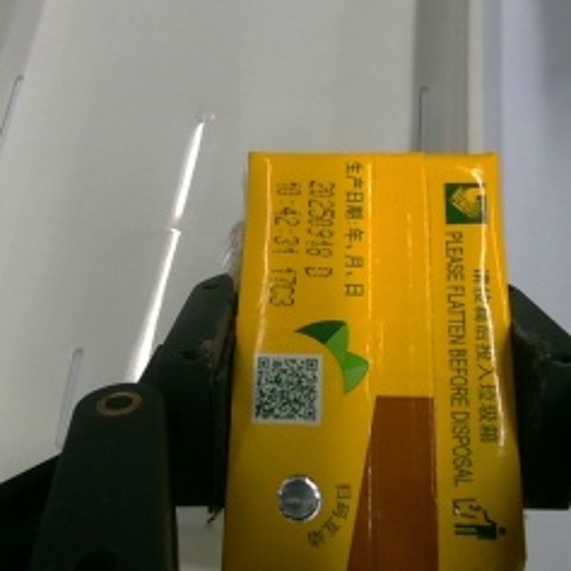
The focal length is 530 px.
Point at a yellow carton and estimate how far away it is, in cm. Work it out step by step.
Location: (360, 261)
Edge pixels: (237, 362), (509, 362)
Apparent span = 509 − 237 = 272 px
Physical span ≈ 4.2 cm
Distance from the camera = focal length × physical span ÷ apparent span = 530 × 4.2 ÷ 272 = 8.2 cm
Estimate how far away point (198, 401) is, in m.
0.072
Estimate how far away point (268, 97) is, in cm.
21.5
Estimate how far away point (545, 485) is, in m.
0.078
